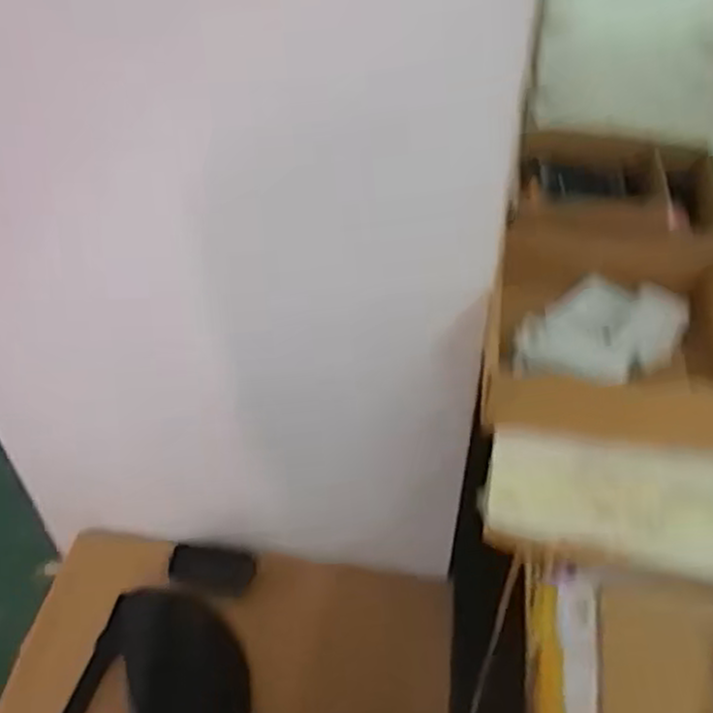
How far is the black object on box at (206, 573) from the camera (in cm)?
97.2
